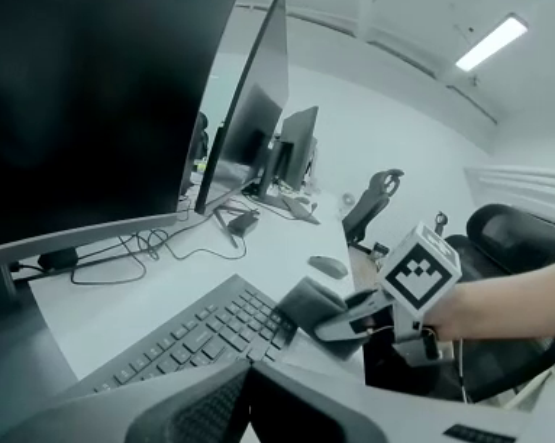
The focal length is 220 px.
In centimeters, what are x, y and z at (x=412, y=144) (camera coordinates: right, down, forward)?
(198.2, -117.4, 301.0)

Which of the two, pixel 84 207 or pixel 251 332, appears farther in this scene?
pixel 251 332

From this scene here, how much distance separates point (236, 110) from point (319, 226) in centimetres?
74.6

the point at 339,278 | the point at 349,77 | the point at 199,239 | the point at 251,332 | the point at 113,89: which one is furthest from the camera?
the point at 349,77

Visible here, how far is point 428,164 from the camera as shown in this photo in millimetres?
3015

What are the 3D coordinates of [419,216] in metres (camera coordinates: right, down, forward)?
(2.189, -0.130, 3.166)

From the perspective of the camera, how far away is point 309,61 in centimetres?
317.0

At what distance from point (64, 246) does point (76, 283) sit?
138mm

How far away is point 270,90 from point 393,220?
333.0 centimetres

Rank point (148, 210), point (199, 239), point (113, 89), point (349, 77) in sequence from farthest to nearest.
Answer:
point (349, 77) → point (199, 239) → point (148, 210) → point (113, 89)

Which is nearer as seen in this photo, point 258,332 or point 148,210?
point 148,210

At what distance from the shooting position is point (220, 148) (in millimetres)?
310

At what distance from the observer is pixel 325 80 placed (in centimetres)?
314.1

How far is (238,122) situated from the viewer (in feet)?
1.105

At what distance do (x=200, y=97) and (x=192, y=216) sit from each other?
1.348 feet

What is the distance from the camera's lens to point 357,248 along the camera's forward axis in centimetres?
351.6

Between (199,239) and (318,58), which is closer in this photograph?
(199,239)

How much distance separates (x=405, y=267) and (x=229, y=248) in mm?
367

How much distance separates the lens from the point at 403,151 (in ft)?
10.022

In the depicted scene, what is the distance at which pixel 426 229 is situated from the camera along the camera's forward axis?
0.778 ft

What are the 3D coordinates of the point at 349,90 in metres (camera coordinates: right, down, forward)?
(1.103, -1.969, 3.083)

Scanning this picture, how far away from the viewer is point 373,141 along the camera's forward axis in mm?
3124

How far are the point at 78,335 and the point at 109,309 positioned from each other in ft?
0.175
